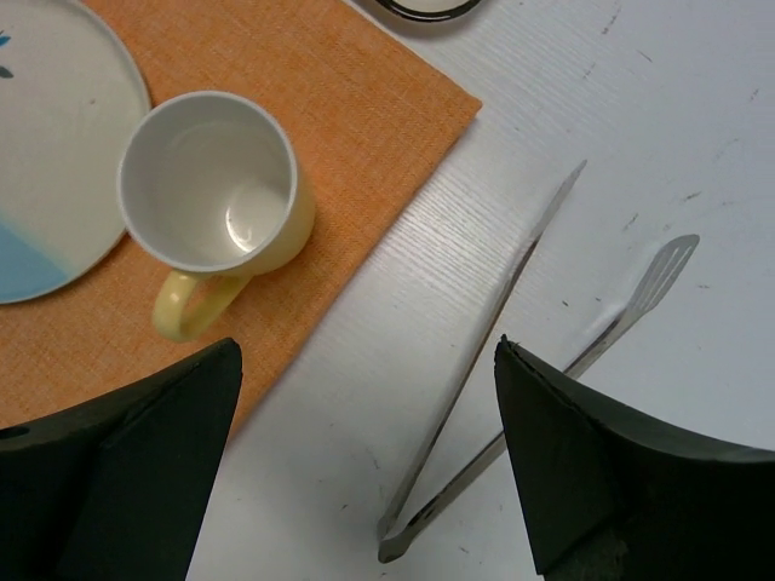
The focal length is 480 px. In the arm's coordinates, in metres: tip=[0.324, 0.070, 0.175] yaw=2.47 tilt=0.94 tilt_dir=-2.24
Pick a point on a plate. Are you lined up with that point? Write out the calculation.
Plate: pixel (74, 93)
Going straight down, the gripper lands at: (379, 336)
Gap right in the image ~ -0.199 m
Gap up in the image ~ 0.155 m
Image right, in the arm's axes = (cos(yaw), sin(yaw)) = (cos(2.47), sin(2.47)) = (-0.783, 0.622)
Image up, in the arm's axes = (-sin(yaw), cos(yaw)) = (-0.622, -0.783)
Move = gap right * image right + gap up * image up = -0.199 * (-0.783, 0.622) + 0.155 * (-0.622, -0.783) = (0.059, -0.245) m
New position = tip + move = (0.324, 0.070) + (0.059, -0.245) = (0.383, -0.175) m
Distance to move = sqrt(0.059**2 + (-0.245)**2) = 0.252 m
Lined up (within 0.02 m)? 0.252 >= 0.02, so no
